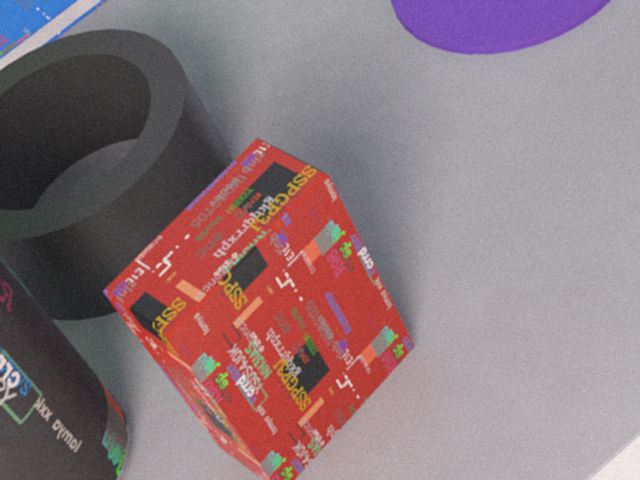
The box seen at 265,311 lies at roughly 40.6 cm from the camera.
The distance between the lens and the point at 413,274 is 48.4 cm.
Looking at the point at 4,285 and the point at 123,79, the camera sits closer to the point at 4,285.
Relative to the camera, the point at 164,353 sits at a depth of 40.6 cm.
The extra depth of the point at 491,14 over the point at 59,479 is 10.2 cm.
